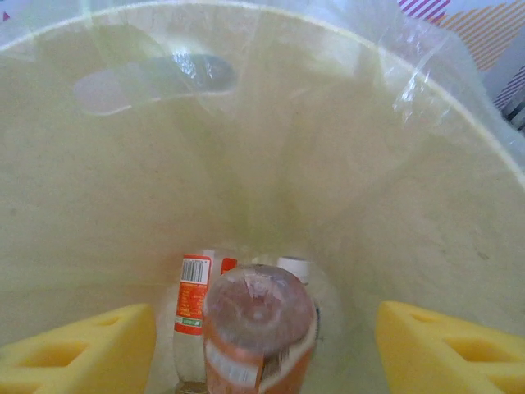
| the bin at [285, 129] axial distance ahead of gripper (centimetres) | 11.0 |
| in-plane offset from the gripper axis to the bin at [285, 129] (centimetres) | right 1.3; up 2.8 |
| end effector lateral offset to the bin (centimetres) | right 1.3 |
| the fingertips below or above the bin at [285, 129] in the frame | below |
